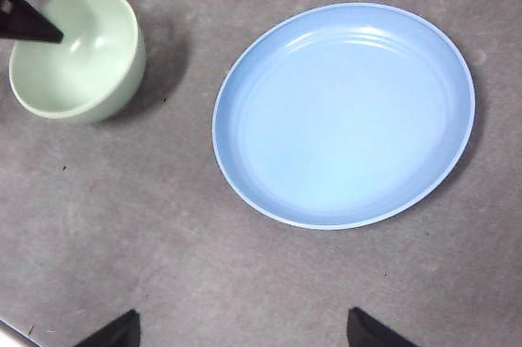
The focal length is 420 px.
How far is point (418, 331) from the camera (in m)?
0.290
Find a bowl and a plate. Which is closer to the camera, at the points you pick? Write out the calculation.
Bowl: at (77, 60), depth ≈ 44.4 cm
Plate: at (345, 111), depth ≈ 35.6 cm
Comparison: 35.6 < 44.4
Closer to the camera: plate
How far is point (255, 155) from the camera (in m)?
0.362
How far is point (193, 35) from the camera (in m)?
0.433
